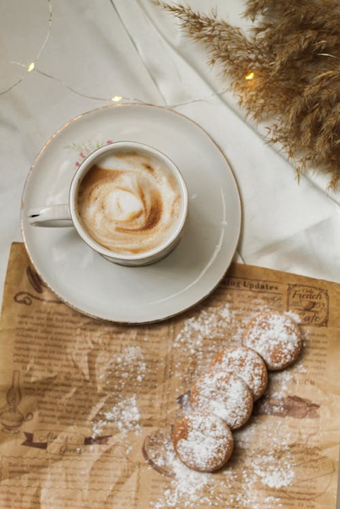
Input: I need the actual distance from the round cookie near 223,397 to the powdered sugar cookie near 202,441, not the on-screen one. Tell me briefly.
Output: Close to 3.6 centimetres.
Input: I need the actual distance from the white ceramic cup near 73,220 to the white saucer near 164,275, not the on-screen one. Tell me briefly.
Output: Close to 9.0 centimetres.
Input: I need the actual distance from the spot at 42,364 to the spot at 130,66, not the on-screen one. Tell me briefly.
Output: Close to 24.4 centimetres.
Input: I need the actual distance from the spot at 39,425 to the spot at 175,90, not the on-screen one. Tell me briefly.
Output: Close to 28.1 centimetres.
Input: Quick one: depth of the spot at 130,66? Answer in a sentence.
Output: It's roughly 64.3 centimetres from the lens.
